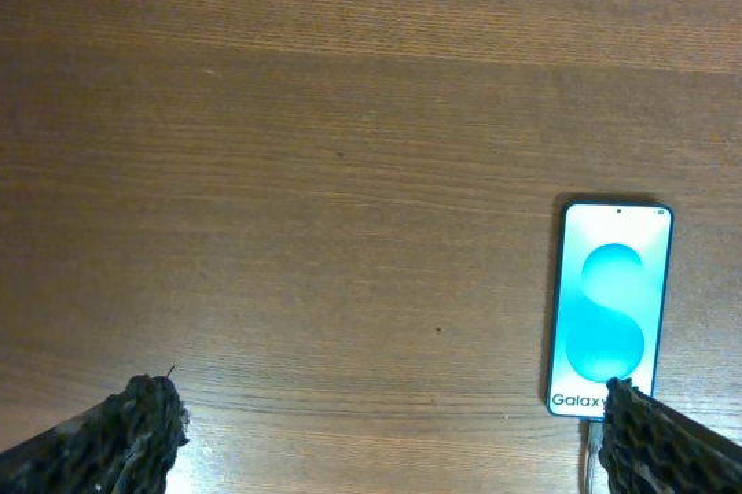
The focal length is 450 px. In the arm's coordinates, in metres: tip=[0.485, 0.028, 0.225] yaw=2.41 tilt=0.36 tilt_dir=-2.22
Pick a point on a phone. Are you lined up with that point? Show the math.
Phone: at (614, 242)
Where the gripper would land: (409, 264)
Gap right in the picture ~ 0.145 m
Gap up in the picture ~ 0.018 m
Picture right, in the arm's axes = (cos(yaw), sin(yaw)) = (cos(2.41), sin(2.41)) = (-0.744, 0.668)
Picture up, in the arm's axes = (-sin(yaw), cos(yaw)) = (-0.668, -0.744)
Move = gap right * picture right + gap up * picture up = 0.145 * (-0.744, 0.668) + 0.018 * (-0.668, -0.744) = (-0.120, 0.083) m
Goal = tip + move = (0.485, 0.028) + (-0.120, 0.083) = (0.365, 0.111) m
Distance to move = sqrt((-0.120)**2 + 0.083**2) = 0.146 m
Lined up (within 0.02 m)? 0.146 >= 0.02, so no
